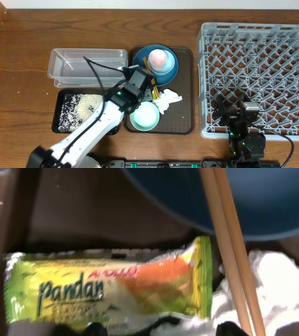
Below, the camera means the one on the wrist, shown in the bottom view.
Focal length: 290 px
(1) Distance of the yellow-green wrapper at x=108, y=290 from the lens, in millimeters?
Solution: 195 mm
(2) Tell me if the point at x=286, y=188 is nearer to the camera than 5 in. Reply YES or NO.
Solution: NO
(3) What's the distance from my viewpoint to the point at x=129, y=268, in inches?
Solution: 7.8 in
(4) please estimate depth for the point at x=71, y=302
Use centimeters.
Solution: 19.0 cm
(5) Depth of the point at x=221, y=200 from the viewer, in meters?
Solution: 0.160 m
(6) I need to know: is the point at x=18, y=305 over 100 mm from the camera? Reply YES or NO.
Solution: YES
